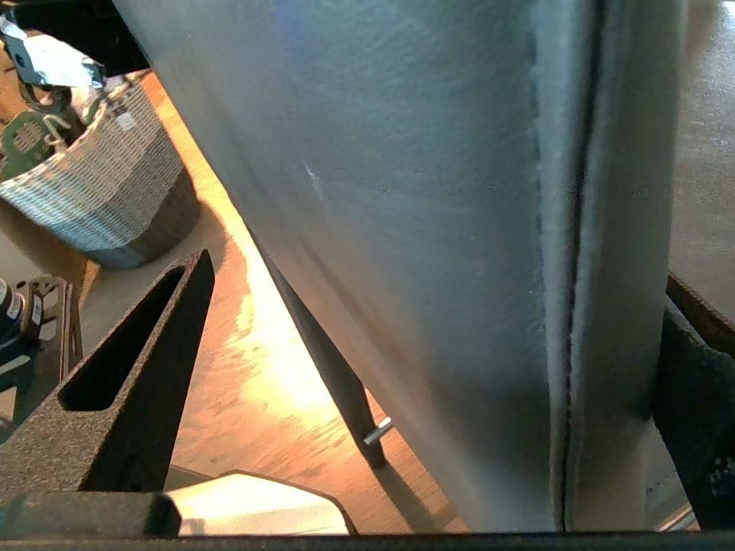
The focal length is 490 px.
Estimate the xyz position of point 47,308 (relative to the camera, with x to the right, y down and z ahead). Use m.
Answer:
(-0.341, 0.035, 0.524)

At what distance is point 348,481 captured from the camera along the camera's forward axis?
30.05 inches

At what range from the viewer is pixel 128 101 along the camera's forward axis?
3.947ft

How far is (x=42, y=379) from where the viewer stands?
1.498 ft

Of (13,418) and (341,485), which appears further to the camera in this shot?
(341,485)

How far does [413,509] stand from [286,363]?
37.6cm

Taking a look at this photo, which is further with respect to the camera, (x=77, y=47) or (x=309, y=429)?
(x=309, y=429)

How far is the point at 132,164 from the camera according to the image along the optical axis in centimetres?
121.1

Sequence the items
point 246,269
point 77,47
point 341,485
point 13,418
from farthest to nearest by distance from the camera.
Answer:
point 246,269
point 341,485
point 13,418
point 77,47

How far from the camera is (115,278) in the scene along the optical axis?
1.333 m

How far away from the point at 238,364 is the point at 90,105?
0.707 m

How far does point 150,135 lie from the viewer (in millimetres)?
1275

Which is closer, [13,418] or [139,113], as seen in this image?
[13,418]

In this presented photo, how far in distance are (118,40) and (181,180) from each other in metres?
1.197

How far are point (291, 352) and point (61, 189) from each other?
646mm

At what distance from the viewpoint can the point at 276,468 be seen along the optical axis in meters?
0.818

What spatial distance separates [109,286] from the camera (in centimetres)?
132.2

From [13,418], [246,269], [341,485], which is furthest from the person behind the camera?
[246,269]

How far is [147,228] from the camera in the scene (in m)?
1.287

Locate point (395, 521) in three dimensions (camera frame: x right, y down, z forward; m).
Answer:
(0.040, 0.356, 0.707)

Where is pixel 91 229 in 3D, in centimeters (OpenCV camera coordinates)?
(-67.0, -11.0, 119.3)

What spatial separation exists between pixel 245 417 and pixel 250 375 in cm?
9.1

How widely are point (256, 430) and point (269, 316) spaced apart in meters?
0.262
